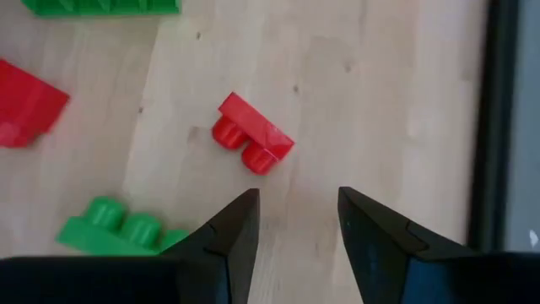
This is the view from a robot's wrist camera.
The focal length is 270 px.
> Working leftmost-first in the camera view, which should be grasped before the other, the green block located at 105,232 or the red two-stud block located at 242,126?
The green block.
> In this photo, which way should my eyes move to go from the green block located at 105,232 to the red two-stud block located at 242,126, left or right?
Right.
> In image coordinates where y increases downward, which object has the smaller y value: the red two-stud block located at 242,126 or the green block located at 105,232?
The red two-stud block.
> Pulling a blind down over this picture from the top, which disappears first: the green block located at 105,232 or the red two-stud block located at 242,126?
The red two-stud block.
